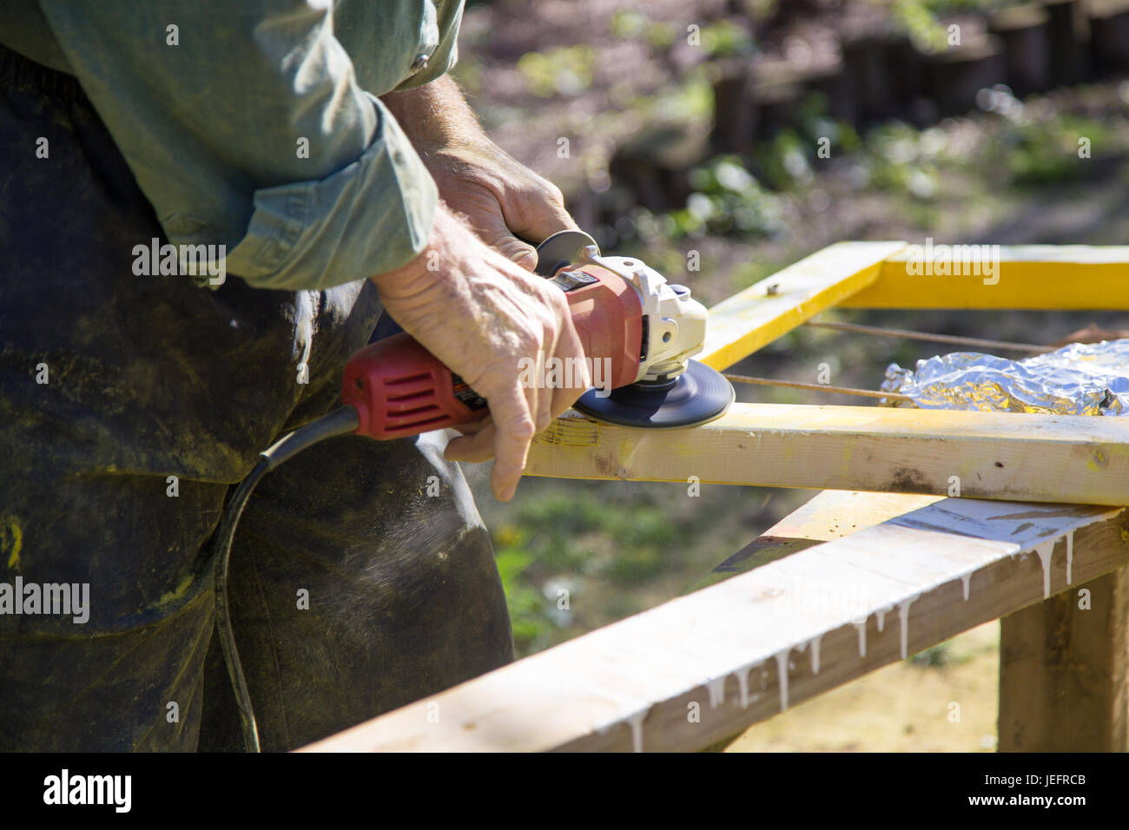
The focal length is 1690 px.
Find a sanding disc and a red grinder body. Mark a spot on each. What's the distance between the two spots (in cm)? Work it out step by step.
Sanding disc: pixel (664, 401), depth ≈ 126.8 cm
Red grinder body: pixel (447, 400), depth ≈ 112.3 cm
Difference across the image ≈ 15.2 cm
Depth difference = 126.8 - 112.3 = 14.5 cm
Straight-line distance = sqrt(difference across the image^2 + depth difference^2) = sqrt(15.2^2 + 14.5^2) = 21.0 cm
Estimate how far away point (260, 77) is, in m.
0.976
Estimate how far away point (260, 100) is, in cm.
98.4
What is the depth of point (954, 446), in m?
1.174
